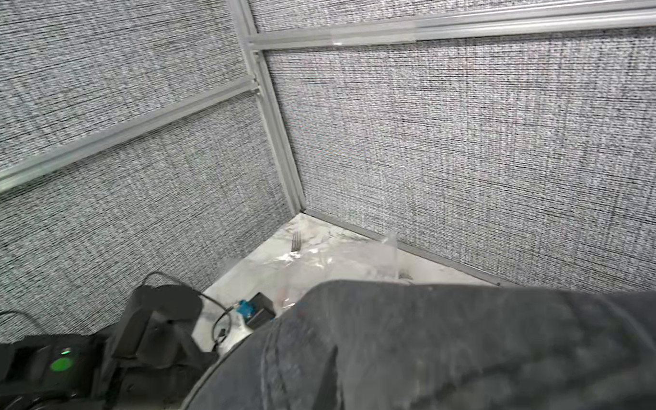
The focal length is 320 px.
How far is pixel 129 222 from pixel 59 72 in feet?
0.985

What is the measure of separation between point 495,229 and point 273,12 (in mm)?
662

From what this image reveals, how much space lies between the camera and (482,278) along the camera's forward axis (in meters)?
0.664

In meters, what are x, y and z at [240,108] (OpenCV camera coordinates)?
(-0.229, -0.245, 0.885)

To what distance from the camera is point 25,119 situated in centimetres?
62.1

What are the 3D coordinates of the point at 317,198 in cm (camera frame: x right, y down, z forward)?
(-2.6, -2.2, 98.0)

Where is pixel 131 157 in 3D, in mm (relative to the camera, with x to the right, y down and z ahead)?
(-416, -100, 746)

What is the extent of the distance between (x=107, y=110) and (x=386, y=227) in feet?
2.124

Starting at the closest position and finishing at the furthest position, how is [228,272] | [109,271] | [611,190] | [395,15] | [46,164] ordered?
[611,190] < [395,15] < [46,164] < [109,271] < [228,272]

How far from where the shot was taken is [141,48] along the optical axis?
70.5 centimetres

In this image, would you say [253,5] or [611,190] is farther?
[253,5]

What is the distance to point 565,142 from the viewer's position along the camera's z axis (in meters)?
0.437

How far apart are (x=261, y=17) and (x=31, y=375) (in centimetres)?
73.1

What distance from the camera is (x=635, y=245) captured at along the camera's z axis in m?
0.429

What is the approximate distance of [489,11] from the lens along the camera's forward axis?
0.426 metres

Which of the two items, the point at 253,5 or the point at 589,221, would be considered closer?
the point at 589,221

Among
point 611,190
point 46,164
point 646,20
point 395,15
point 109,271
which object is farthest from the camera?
point 109,271

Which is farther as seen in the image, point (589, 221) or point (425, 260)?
point (425, 260)

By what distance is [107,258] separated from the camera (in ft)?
2.504

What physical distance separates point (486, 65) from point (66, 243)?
0.845 metres

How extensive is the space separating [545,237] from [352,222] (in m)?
0.492

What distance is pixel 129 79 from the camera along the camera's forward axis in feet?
2.315

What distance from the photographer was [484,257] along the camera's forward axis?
63.5 centimetres
